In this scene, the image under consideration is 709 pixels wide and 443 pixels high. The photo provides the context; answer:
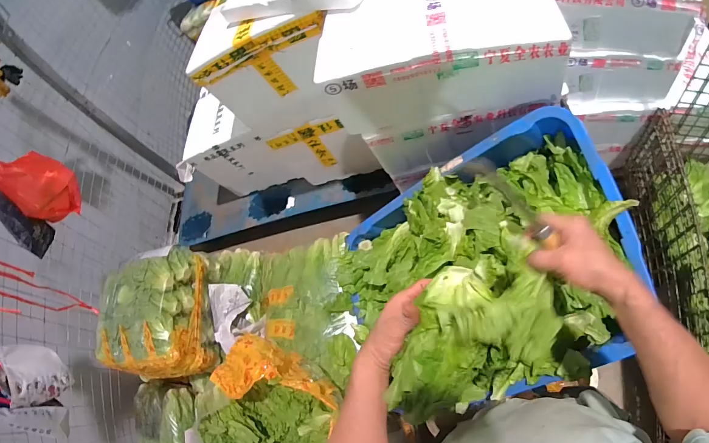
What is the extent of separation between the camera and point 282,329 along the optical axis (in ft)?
3.676

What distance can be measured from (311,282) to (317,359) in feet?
0.777

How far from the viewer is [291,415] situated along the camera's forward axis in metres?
0.923

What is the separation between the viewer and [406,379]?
15.79 inches

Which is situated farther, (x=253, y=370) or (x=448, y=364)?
(x=253, y=370)

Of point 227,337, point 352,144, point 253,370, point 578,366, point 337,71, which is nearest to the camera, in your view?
point 578,366

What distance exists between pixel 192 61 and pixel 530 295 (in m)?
1.630

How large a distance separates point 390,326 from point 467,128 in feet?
1.820

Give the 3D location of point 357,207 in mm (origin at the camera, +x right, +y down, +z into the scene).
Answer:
(12, -59, 1548)

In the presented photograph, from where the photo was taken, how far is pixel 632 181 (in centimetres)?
103.6

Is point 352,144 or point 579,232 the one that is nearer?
point 579,232

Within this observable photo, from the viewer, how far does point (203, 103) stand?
1534 mm

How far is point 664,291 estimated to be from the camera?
80.9 cm

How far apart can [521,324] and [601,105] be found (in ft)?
2.662

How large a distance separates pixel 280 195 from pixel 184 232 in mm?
716

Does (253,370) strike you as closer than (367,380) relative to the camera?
No

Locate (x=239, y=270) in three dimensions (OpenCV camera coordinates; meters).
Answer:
(-0.417, 0.159, 1.284)

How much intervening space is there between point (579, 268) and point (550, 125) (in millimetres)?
438

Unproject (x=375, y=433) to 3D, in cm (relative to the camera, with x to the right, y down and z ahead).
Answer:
(1.2, 24.9, 39.4)

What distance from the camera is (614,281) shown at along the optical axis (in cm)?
30.8

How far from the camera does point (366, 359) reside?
438 mm

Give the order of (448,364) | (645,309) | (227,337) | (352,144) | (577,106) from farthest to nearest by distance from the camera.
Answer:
(352,144) → (227,337) → (577,106) → (448,364) → (645,309)

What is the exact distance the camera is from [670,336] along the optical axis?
25.8 cm
